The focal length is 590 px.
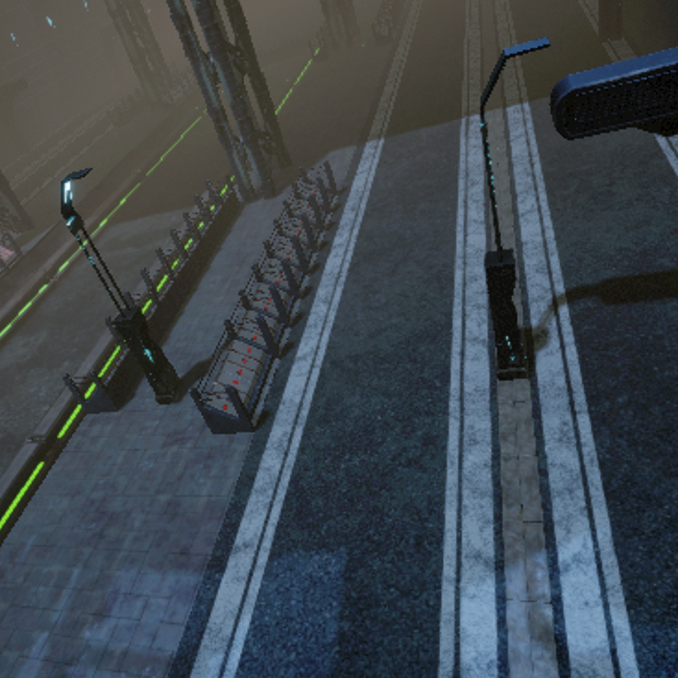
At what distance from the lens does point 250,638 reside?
28.3 ft

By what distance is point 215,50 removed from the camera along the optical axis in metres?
18.9

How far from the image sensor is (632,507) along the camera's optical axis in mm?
9014

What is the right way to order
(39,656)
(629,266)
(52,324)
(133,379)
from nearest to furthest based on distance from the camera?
(39,656) < (629,266) < (133,379) < (52,324)

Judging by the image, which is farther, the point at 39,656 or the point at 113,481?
the point at 113,481

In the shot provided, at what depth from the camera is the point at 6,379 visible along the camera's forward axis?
1896 cm

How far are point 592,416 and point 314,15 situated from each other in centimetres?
5011

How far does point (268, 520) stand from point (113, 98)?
51.5m

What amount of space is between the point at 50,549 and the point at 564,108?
38.1 feet

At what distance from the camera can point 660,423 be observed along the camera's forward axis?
10026 millimetres

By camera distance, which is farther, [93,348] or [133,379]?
[93,348]

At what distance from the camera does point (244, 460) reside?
1157 centimetres

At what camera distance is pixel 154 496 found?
449 inches

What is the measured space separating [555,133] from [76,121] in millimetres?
42897

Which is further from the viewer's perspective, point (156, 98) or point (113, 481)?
point (156, 98)

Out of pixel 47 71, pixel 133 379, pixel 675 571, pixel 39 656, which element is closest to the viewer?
pixel 675 571

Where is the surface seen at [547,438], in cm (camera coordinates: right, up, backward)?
(335, -167, -1033)

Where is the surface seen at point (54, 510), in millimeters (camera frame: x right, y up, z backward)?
(-6070, -3665, -11752)

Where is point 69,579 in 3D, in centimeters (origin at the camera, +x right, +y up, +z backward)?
(-501, -446, -1025)

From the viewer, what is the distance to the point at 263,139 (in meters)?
22.0

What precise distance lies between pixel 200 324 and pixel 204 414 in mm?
4708

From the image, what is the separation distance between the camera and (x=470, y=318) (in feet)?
43.7

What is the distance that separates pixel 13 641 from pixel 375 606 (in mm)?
6349
